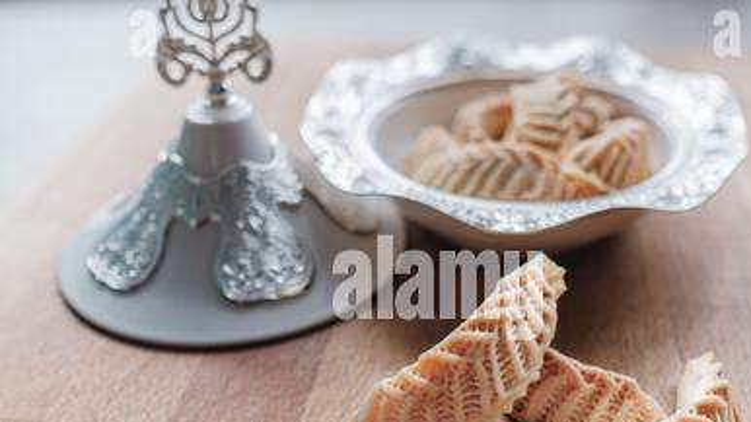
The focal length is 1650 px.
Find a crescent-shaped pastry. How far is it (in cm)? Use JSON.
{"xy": [464, 372], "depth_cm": 52.1}
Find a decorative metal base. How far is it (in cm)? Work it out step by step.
Pixel: (199, 296)
Edge pixels: (71, 304), (401, 249)
Span in pixels = sqrt((401 - 71)^2 + (304 - 249)^2) = 335 px
Actual span ≈ 12.3 cm
Distance from the camera = focal length * actual span / span in pixels = 1650 * 12.3 / 335 = 60.6 cm
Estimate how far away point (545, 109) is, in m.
0.648
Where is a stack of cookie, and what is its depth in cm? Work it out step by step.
Pixel: (534, 144)
Edge pixels: (405, 156), (646, 137)
Span in pixels = sqrt((646 - 405)^2 + (156 - 137)^2) = 242 px
Actual span ≈ 9.2 cm
Distance from the camera = focal length * actual span / span in pixels = 1650 * 9.2 / 242 = 62.7 cm
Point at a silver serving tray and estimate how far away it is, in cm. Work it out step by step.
Pixel: (475, 67)
Edge pixels: (300, 129), (744, 144)
Span in pixels = sqrt((744 - 300)^2 + (144 - 129)^2) = 444 px
Actual span ≈ 17.9 cm
Distance from the camera = focal length * actual span / span in pixels = 1650 * 17.9 / 444 = 66.5 cm
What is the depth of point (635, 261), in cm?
64.5
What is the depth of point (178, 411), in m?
0.561
